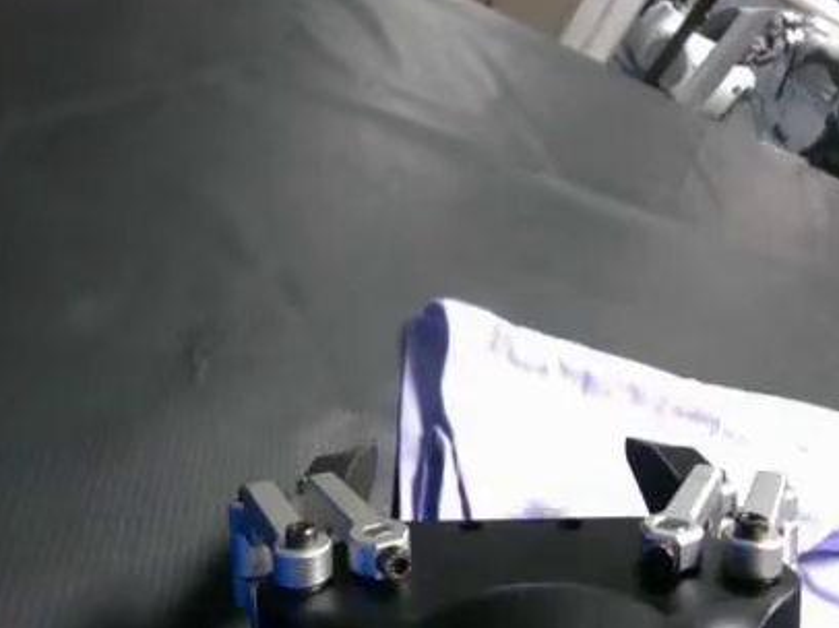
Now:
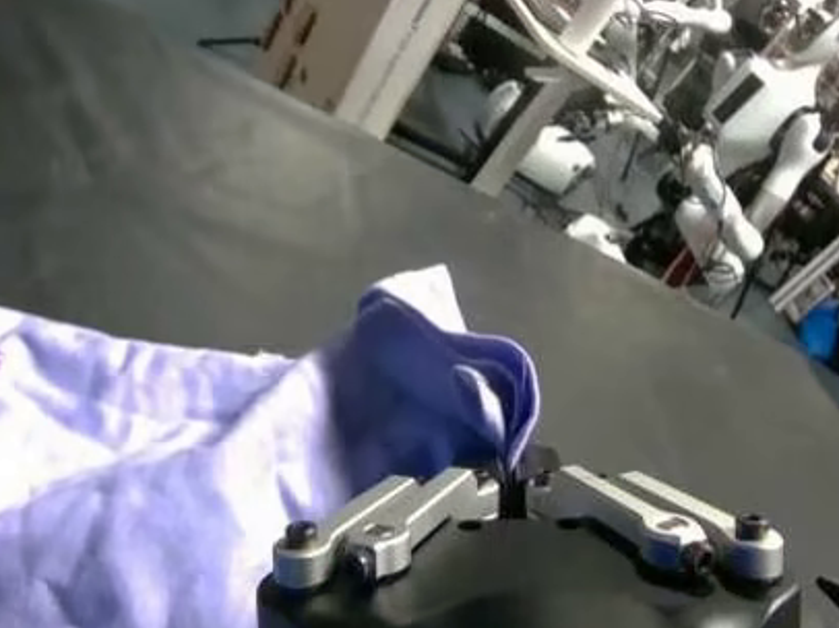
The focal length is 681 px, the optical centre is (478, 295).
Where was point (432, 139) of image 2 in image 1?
hidden
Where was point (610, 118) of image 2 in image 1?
[789, 38]
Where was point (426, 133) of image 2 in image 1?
hidden
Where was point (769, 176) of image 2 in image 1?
out of view
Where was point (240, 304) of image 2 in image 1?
[686, 284]
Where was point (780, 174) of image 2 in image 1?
out of view
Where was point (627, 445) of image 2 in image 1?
out of view
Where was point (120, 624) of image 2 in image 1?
hidden
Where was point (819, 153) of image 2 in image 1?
out of view
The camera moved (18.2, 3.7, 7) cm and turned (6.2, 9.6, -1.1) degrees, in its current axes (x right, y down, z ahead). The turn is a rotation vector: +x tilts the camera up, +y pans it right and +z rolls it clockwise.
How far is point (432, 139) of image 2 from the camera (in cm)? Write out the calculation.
Same point in image 1: hidden, so can't triangulate
Depth by eye ≈ 278.5 cm
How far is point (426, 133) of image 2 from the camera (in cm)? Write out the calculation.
Same point in image 1: hidden, so can't triangulate
Depth by eye ≈ 283.6 cm
